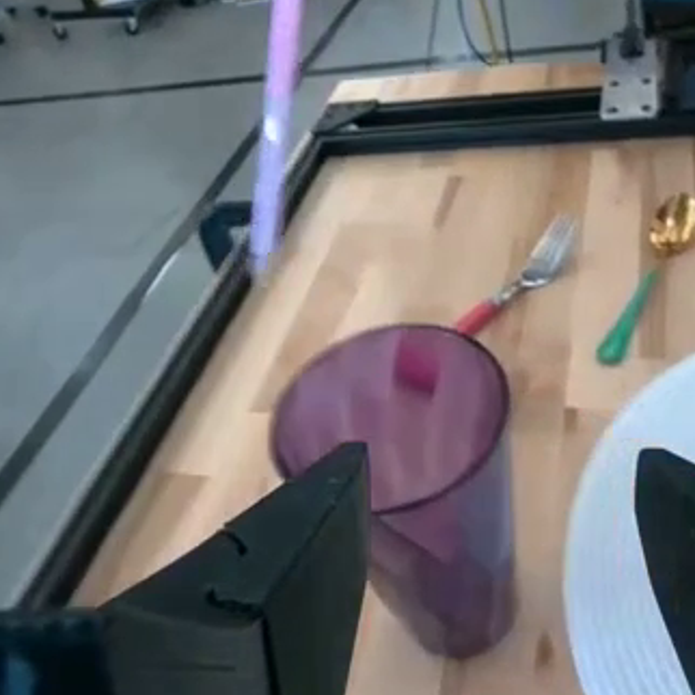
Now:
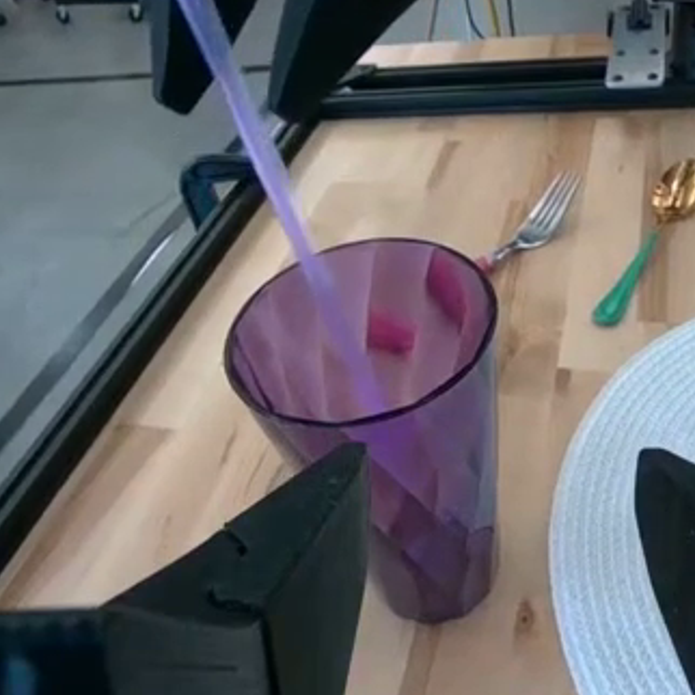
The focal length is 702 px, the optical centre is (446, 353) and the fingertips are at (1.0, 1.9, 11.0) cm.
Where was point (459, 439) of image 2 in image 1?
[476, 478]
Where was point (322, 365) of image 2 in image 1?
[348, 413]
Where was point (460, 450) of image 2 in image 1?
[478, 488]
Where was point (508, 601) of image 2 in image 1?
[528, 636]
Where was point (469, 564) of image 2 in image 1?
[491, 601]
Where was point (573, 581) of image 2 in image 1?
[586, 614]
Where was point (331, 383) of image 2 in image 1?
[357, 430]
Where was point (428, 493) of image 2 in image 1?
[448, 530]
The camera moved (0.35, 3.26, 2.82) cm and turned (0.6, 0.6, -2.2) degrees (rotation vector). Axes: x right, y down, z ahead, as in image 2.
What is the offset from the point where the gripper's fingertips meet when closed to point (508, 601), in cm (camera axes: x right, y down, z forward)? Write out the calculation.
In image 1: (528, 636)
Lens distortion: small
Without the rotation = (528, 636) rotated by (-0.6, -0.6, 2.2) degrees = (510, 647)
Disparity in y = 647 - 601 = 46 px
Pixels from centre = 647 - 353 = 294 px
Depth = (focal length · move down - pixels from centre · move ahead) / disparity = (702 · 3.26 - 294 · 2.82) / 46 = (2288.52 - 829.08) / 46 = 1459.44 / 46 = 31.7 cm
Right of the camera = (x - centre x) · depth / focal length = (508 - 446) · 31.7 / 702 = 2.8 cm
Down from the camera = (y - centre y) · depth / focal length = (601 - 353) · 31.7 / 702 = 11.2 cm
From the fingertips = (right, down, depth) - fingertips = (2.8, 11.2, 31.7) - (1.0, 1.9, 11.0) = (1.8, 9.3, 20.7) cm
Between the fingers? no
